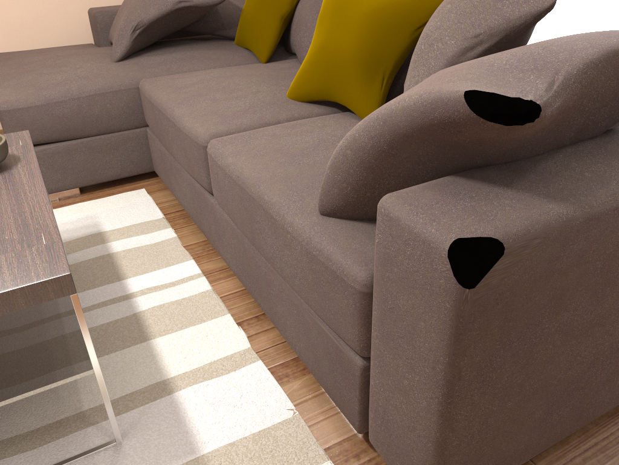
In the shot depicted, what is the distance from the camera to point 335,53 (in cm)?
197

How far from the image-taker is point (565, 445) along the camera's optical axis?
1404 mm

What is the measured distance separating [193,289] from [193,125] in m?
0.63

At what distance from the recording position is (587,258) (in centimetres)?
100

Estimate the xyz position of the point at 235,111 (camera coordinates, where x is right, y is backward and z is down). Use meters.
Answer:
(-0.29, -2.12, -0.48)

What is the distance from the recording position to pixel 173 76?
8.76ft

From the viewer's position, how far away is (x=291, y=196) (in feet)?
4.84

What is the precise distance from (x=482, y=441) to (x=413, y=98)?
2.34 ft

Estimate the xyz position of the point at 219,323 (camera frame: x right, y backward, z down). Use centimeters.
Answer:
(-32, -187, 32)

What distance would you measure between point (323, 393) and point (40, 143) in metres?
1.91

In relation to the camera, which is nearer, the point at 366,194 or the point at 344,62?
the point at 366,194

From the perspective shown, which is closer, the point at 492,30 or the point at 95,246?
the point at 492,30

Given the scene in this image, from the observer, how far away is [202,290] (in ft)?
6.67

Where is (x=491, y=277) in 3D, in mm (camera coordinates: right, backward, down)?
(298, -877, 73)

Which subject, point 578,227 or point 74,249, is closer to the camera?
point 578,227

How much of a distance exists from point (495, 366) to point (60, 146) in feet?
7.75

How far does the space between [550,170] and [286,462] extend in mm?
948

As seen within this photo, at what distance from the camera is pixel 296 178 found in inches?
61.2

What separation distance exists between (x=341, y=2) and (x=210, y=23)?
150 cm

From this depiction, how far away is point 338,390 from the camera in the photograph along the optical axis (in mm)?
1421

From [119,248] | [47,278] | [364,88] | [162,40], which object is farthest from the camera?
[162,40]

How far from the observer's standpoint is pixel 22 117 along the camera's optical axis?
2.49 metres

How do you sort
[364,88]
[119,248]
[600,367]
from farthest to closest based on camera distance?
[119,248], [364,88], [600,367]
